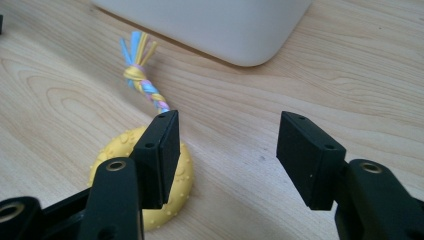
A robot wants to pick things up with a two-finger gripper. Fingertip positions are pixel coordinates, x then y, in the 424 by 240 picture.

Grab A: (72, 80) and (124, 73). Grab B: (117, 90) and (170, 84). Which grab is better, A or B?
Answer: B

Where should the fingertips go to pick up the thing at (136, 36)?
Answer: [[117, 84], [170, 71]]

